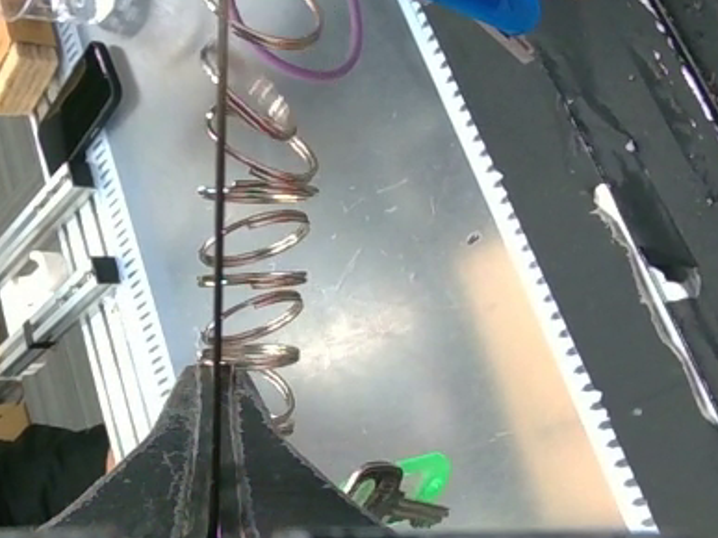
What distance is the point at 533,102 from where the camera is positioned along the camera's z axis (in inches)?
19.36

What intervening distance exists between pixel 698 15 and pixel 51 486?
0.868 meters

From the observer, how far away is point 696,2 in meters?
0.457

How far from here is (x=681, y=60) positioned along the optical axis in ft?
1.466

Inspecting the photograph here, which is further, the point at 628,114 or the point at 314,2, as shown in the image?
the point at 314,2

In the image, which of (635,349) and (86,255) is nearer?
(635,349)

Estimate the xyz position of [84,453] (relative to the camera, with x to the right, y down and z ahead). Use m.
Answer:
(-0.348, 0.235, 0.970)

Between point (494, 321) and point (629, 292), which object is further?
point (494, 321)

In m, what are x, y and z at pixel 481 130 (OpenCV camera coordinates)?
(0.073, -0.085, 0.514)

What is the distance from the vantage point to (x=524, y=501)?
0.495 metres

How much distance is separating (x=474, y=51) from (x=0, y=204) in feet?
7.802

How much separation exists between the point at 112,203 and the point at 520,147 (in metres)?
0.429

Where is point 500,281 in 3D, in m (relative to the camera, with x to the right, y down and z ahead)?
(0.083, 0.008, 0.505)

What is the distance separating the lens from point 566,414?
18.81 inches

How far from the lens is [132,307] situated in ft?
2.437

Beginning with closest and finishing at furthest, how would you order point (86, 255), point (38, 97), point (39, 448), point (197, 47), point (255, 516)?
point (255, 516)
point (197, 47)
point (86, 255)
point (38, 97)
point (39, 448)

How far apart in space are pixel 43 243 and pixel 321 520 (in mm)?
832

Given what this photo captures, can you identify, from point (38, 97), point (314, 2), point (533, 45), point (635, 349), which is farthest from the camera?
point (38, 97)

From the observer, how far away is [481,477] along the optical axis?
1.679ft

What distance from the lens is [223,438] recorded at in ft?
0.346

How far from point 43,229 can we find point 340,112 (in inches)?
15.86

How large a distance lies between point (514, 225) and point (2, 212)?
7.841ft

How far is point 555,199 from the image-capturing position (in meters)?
0.483
